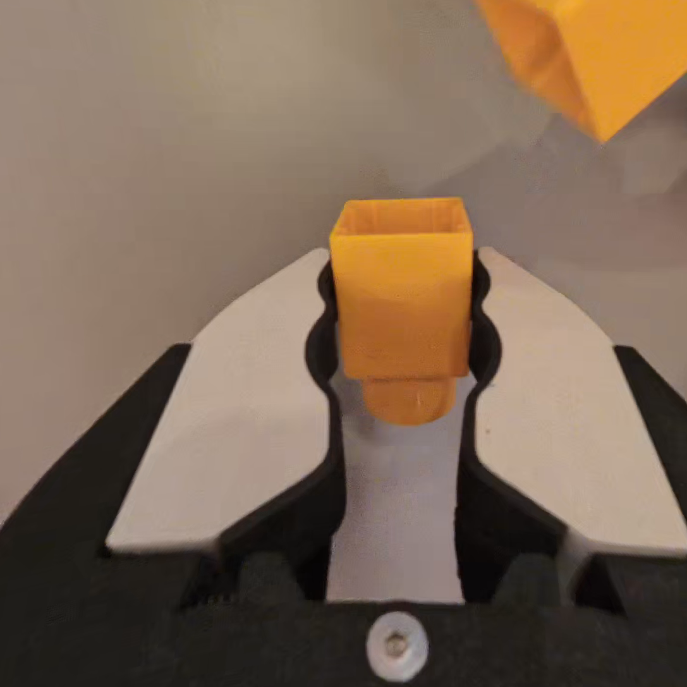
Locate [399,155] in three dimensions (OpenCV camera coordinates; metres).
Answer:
(0.021, -0.070, 0.178)

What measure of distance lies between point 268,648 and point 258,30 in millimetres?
177

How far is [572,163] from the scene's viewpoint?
0.185 m

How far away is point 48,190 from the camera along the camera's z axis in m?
0.168

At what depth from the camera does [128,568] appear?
6.6cm

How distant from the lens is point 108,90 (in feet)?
0.542

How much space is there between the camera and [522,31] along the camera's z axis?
0.285ft

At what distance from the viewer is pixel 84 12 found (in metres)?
0.161

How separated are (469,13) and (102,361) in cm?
17.7

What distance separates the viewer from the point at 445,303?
0.371ft

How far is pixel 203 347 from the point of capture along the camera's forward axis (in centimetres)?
9.7

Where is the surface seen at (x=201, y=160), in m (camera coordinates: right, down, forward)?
(-0.046, -0.062, 0.172)

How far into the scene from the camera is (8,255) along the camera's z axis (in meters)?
0.170

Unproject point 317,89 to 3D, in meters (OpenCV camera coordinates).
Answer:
(-0.008, -0.090, 0.171)
